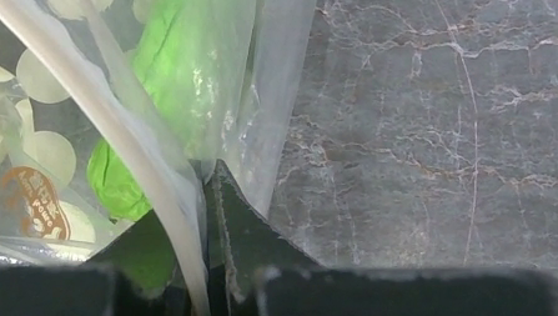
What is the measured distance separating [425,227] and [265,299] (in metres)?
0.217

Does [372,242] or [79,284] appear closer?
[79,284]

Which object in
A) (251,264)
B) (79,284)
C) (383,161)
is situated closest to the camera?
(79,284)

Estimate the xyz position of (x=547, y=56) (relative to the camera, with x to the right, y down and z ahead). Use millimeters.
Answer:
(111, -43, 236)

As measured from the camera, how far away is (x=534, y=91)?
237 millimetres

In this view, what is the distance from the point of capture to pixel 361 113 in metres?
0.246

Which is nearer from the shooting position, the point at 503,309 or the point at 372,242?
the point at 503,309

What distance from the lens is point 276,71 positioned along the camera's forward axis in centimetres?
24.7

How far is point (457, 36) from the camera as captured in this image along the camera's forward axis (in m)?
0.241

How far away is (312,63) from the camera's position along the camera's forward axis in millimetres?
249

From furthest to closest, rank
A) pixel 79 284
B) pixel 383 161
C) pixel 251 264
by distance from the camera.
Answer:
pixel 383 161 → pixel 251 264 → pixel 79 284

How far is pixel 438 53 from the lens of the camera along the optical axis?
242mm

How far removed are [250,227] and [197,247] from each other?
0.013 metres

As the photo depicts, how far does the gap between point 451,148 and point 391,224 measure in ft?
0.135

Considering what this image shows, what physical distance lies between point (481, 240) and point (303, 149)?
0.082 metres

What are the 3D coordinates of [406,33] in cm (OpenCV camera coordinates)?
(5.6, -5.5, 24.3)

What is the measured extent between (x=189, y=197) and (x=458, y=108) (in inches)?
6.52

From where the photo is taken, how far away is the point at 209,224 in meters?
0.100

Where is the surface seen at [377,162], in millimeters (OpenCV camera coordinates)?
(42, 2, 244)

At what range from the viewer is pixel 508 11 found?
23.8 cm

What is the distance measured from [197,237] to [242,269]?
1.5 centimetres

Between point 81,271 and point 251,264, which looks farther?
point 251,264

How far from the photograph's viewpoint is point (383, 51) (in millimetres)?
245
